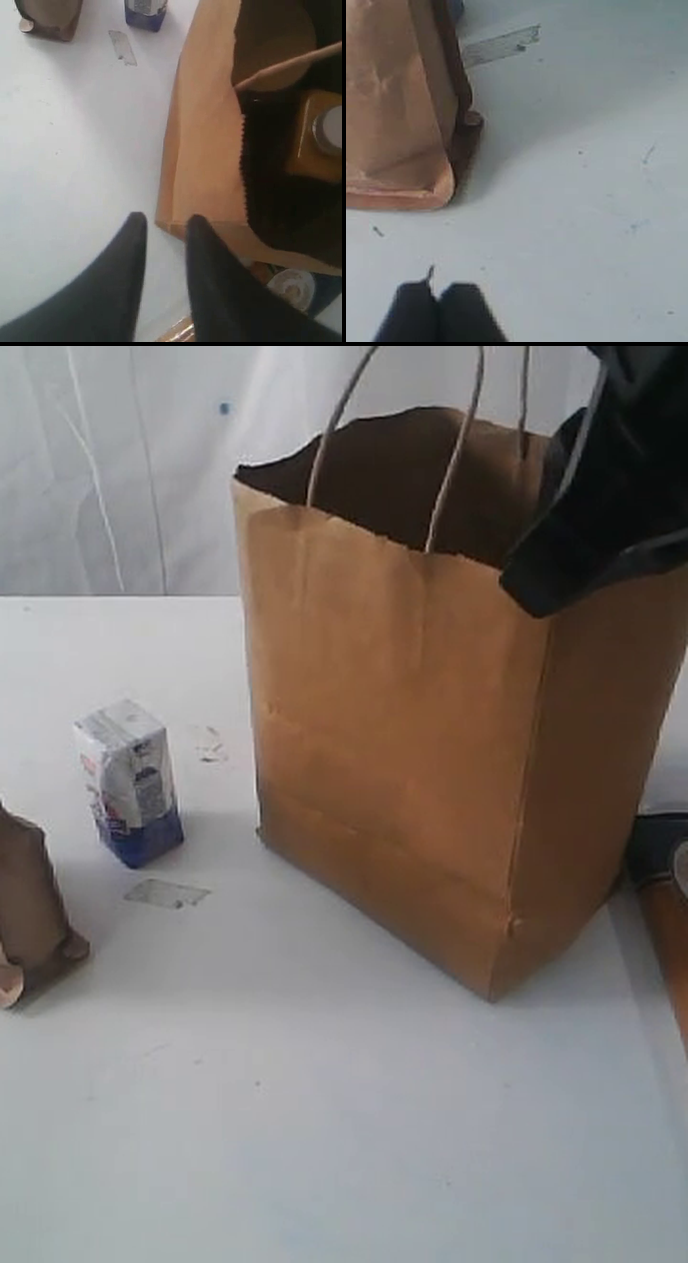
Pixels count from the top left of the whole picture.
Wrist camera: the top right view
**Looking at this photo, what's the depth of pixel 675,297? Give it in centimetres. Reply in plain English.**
The depth of pixel 675,297 is 28.5 centimetres.

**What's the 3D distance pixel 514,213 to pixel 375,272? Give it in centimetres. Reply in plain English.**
A straight line from pixel 514,213 to pixel 375,272 would be 6.3 centimetres long.

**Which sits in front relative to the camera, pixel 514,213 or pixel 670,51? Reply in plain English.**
Depth-wise, of pixel 514,213 and pixel 670,51, the nearer is pixel 514,213.

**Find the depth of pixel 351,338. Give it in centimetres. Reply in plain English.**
Measured from the camera, pixel 351,338 is 28.5 centimetres away.

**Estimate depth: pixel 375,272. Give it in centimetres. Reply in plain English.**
Along the camera's viewing axis, pixel 375,272 is 30.7 centimetres out.

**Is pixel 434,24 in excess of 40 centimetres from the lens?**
no

